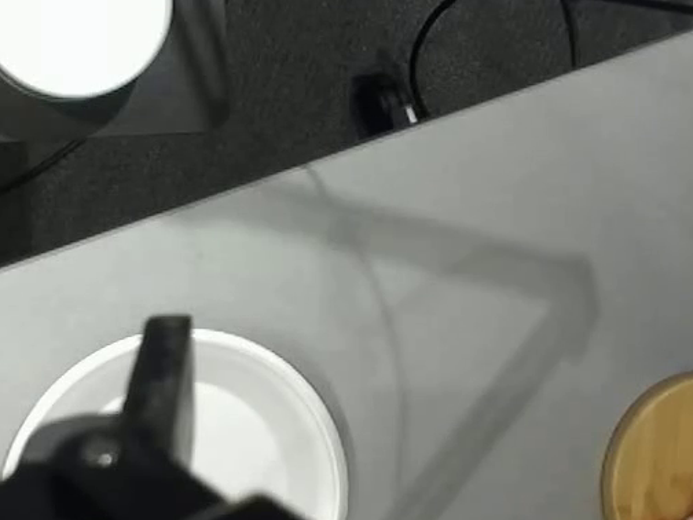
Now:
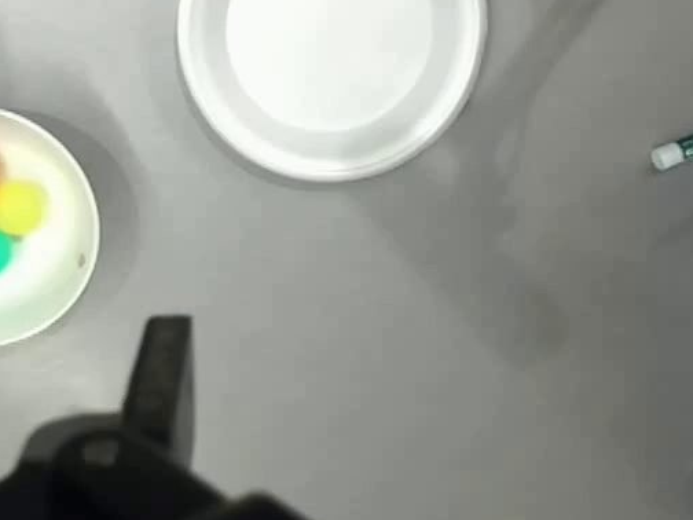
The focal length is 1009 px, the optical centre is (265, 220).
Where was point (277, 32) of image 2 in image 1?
hidden
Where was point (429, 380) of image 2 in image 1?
out of view
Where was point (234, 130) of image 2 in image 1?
out of view
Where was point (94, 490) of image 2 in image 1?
on the gripper
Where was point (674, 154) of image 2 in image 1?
out of view
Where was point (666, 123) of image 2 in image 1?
out of view
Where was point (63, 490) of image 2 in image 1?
on the gripper
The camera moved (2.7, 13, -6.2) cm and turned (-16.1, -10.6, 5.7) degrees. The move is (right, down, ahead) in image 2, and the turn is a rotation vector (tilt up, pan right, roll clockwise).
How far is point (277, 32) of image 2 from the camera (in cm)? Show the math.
Same point in image 1: hidden, so can't triangulate
Depth by eye ~ 74.0 cm
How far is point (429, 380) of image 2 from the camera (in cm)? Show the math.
Same point in image 1: out of view, so can't triangulate
Depth by eye ~ 84.2 cm
